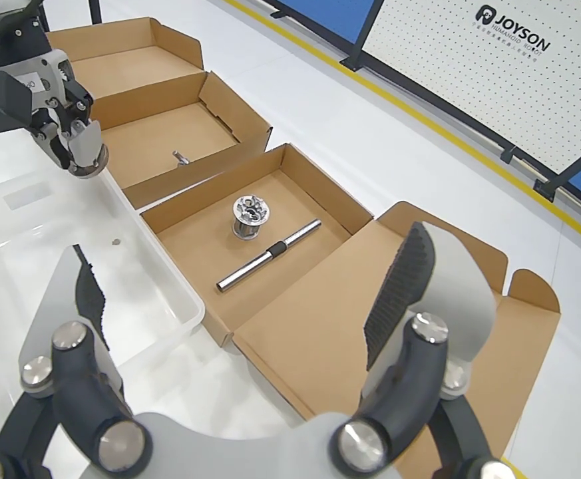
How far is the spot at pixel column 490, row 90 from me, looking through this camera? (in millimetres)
1692
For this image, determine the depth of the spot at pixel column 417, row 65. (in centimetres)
178.1
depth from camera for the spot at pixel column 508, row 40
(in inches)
60.2
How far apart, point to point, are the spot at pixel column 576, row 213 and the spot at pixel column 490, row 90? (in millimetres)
773
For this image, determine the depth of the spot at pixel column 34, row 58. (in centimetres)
25.5
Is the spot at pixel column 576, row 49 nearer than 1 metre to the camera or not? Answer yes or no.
No
